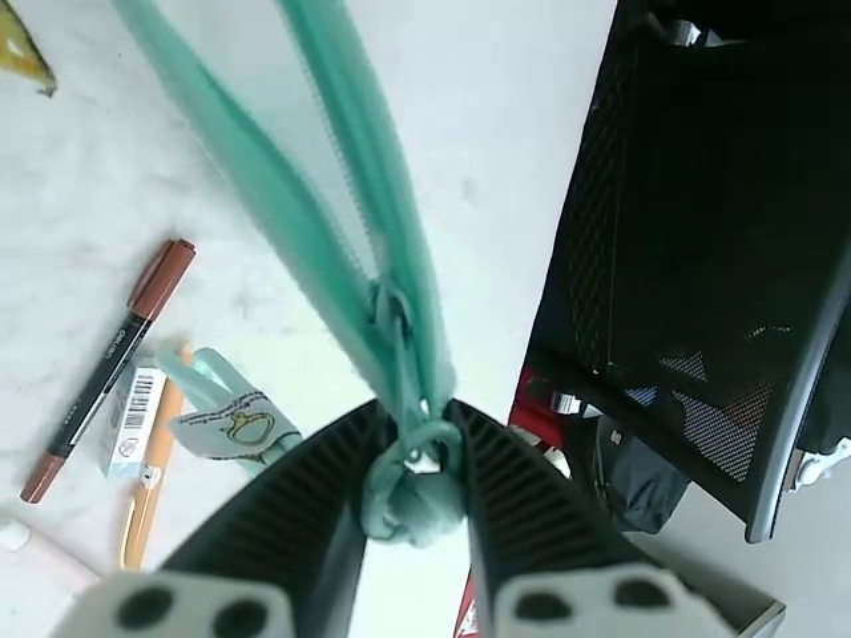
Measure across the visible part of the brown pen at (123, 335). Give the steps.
Actual size ~ 14.7 cm
Endpoints: (22, 498), (184, 239)
Apparent size = sqrt((184 - 22)**2 + (498 - 239)**2) = 305 px
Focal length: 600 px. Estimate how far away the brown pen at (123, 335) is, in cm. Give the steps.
Depth = focal length * actual size / apparent size = 600 * 14.7 / 305 = 28.9 cm
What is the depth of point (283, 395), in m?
0.367
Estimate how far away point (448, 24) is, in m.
0.350
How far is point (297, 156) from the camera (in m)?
0.315
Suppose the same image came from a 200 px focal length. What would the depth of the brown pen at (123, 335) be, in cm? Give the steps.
Depth = focal length * actual size / apparent size = 200 * 14.7 / 305 = 9.6 cm
